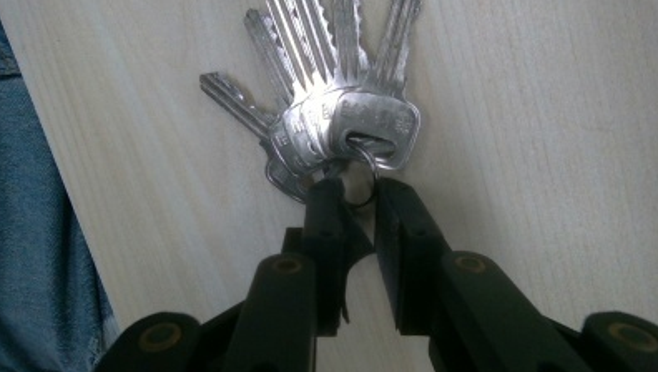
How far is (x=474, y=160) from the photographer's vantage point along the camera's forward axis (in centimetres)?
10.4

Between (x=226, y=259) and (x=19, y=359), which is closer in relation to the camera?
(x=226, y=259)

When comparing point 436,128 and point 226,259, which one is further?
point 226,259

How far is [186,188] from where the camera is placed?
125mm

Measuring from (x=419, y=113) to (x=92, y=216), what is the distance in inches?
4.93

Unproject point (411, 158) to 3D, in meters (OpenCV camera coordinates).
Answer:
(0.024, -0.008, 0.107)

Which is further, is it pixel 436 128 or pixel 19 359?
pixel 19 359

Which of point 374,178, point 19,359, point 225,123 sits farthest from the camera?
point 19,359

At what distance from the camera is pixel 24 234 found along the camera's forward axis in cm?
20.0

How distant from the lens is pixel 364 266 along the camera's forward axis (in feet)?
0.354

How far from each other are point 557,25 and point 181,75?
0.360 ft

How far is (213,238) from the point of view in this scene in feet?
0.416

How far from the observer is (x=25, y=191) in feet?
0.652

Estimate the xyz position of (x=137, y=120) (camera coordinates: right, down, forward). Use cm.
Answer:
(-6.7, -2.3, 12.4)

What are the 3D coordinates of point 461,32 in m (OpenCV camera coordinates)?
(0.036, -0.042, 0.097)

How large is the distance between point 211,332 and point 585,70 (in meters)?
0.107

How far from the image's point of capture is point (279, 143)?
0.109 metres

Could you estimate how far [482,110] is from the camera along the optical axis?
0.100m

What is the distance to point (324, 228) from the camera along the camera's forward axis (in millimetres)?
73

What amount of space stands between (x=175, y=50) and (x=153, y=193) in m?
0.050

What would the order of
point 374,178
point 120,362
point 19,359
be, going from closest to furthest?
point 120,362
point 374,178
point 19,359

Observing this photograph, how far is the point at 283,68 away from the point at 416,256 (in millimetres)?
70

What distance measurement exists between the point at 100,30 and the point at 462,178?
0.127 meters
